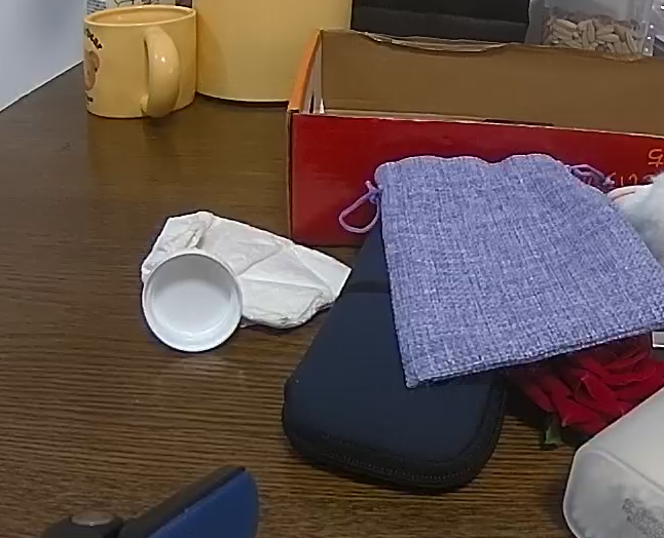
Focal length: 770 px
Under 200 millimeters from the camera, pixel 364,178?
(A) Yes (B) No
B

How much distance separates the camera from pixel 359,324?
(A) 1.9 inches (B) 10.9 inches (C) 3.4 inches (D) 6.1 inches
B

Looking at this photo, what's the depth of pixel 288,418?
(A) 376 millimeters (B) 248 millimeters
B

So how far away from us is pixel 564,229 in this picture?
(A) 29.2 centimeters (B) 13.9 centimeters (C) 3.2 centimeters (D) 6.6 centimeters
A

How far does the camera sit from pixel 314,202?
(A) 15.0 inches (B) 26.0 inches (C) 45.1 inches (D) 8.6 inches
A

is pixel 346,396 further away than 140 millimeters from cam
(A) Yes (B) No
A

